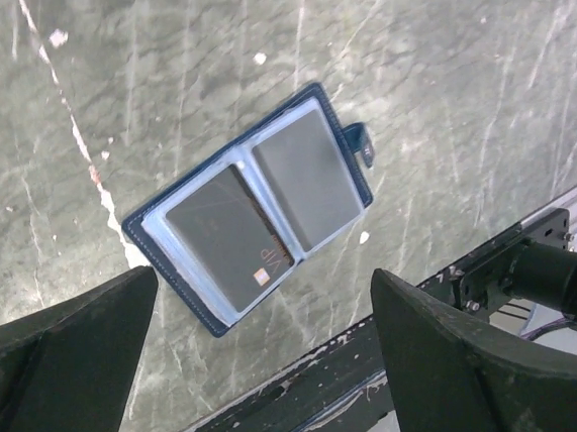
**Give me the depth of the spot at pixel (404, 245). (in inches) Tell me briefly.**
Measured from the camera, the spot at pixel (404, 245) is 13.9in away.

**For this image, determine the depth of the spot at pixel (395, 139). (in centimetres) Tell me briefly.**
Relative to the camera, the spot at pixel (395, 139) sits at a depth of 32.3cm.

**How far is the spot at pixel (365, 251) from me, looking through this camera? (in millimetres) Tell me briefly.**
The spot at pixel (365, 251) lies at roughly 330mm from the camera.

